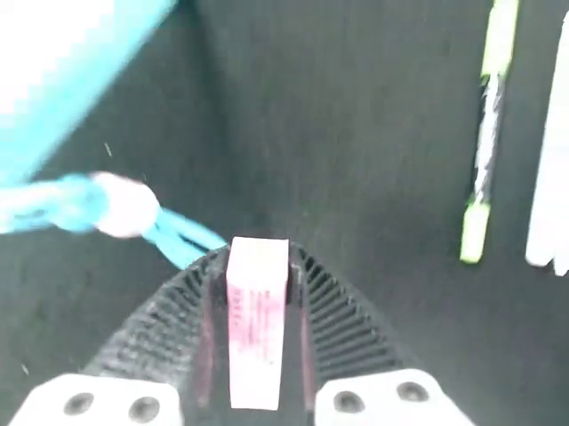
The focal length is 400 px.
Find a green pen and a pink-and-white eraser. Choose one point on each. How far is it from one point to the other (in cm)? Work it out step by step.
Green pen: at (485, 151), depth ≈ 21.7 cm
Pink-and-white eraser: at (258, 312), depth ≈ 11.9 cm
Difference in the image plane ≈ 13.1 cm
Depth difference = 21.7 - 11.9 = 9.8 cm
Straight-line distance = √(difference in the image plane² + depth difference²) = √(13.1² + 9.8²) = 16.4 cm
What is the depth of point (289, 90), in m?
0.225
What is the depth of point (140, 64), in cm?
23.0
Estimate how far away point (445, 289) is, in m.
0.210
